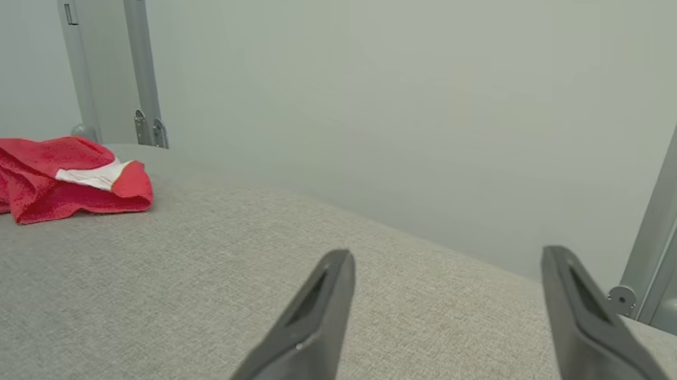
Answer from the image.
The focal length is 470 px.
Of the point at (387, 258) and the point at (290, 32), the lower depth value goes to the point at (387, 258).
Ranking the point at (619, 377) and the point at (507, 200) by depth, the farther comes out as the point at (507, 200).
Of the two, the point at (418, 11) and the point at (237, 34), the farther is the point at (237, 34).
